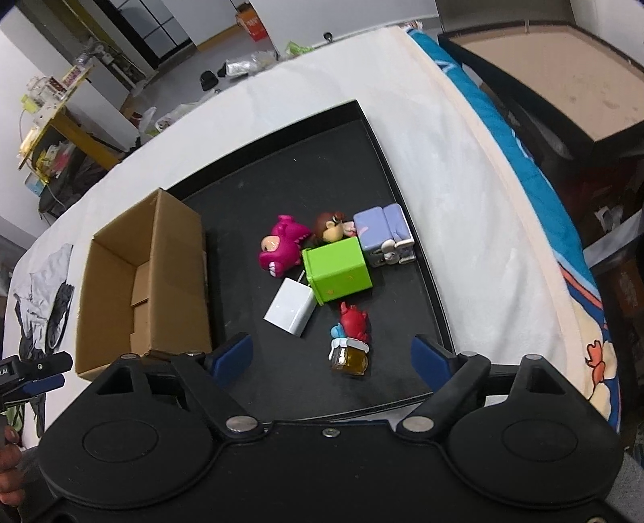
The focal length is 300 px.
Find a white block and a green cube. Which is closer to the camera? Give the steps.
White block: at (290, 311), depth: about 27.5 cm
Green cube: at (338, 269), depth: about 24.7 cm
Comparison: 24.7 < 27.5
Closer to the camera: green cube
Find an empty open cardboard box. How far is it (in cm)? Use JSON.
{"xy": [141, 277], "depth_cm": 36.9}
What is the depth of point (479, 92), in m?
0.329
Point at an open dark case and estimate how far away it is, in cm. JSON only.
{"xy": [535, 81], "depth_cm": 31.9}
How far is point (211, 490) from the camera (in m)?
0.037
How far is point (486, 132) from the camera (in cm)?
29.0
